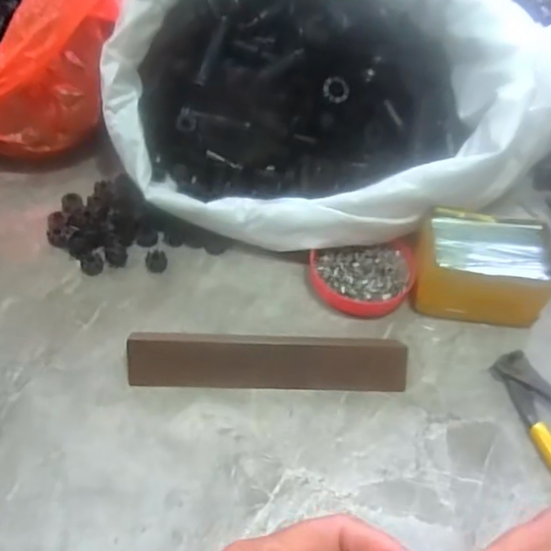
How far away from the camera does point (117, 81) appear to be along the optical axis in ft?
1.827

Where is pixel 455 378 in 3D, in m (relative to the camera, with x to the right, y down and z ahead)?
(0.148, 0.086, 0.485)

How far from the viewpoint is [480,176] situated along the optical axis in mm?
514

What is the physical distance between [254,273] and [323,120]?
6.19 inches

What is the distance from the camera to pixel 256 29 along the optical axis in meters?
0.586

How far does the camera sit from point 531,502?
41.8 centimetres

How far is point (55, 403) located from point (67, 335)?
6.2cm

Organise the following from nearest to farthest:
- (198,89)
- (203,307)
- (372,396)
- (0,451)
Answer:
(0,451), (372,396), (203,307), (198,89)

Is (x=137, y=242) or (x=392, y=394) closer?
(x=392, y=394)

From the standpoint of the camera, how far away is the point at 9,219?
56.1 centimetres

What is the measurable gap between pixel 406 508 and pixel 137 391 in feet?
0.717

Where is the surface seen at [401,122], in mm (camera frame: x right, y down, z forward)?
(112, -134, 560)

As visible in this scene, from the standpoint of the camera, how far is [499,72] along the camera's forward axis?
0.509 metres

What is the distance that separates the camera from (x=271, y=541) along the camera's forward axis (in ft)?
0.723

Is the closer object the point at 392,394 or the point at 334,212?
the point at 392,394

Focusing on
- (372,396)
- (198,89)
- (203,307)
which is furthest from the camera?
(198,89)

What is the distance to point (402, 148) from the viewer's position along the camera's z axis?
55.1 centimetres

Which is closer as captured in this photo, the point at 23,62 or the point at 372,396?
the point at 372,396

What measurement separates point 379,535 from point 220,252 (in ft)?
1.207

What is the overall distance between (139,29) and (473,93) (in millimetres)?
294

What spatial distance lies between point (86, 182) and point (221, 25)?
19.2 centimetres

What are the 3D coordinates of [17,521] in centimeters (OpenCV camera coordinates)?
(-17.4, 16.5, 38.0)

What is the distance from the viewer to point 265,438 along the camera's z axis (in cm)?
43.5
